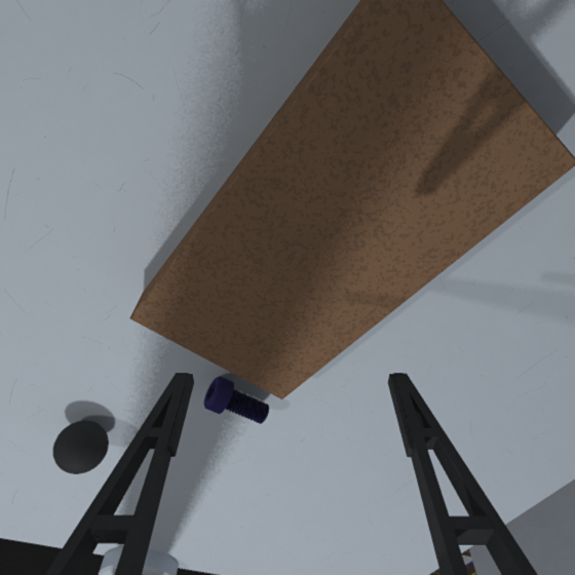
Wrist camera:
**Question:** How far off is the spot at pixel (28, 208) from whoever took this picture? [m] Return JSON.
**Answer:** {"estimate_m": 0.227}

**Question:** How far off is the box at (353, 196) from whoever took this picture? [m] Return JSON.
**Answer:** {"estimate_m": 0.190}

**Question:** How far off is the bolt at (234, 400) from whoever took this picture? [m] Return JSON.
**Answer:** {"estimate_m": 0.296}

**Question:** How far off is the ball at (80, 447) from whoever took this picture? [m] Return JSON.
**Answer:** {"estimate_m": 0.310}

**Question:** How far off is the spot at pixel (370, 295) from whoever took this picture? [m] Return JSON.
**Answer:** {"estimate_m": 0.224}

